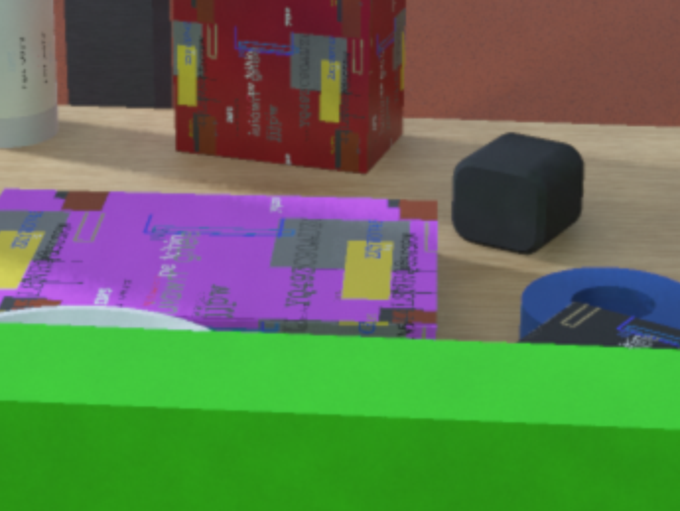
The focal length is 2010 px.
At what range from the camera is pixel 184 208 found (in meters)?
0.83

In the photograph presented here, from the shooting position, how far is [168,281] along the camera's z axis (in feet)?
2.50

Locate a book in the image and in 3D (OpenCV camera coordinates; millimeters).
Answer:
(209, 261), at (-50, 2, 780)

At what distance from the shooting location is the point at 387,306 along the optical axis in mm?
742

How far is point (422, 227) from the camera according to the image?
2.672ft

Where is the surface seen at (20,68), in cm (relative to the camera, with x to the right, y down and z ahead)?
(-15.1, -8.9, 95.5)

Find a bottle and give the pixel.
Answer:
[0,4]

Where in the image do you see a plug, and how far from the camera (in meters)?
(517,192), 0.838 meters

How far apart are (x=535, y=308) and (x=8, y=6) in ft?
1.07

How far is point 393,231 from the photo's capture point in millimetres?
810

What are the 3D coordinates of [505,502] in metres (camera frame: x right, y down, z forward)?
(0.018, 0.027, 0.219)

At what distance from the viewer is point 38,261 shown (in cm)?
77.8

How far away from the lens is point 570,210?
861 millimetres

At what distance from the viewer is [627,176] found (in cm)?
94.1
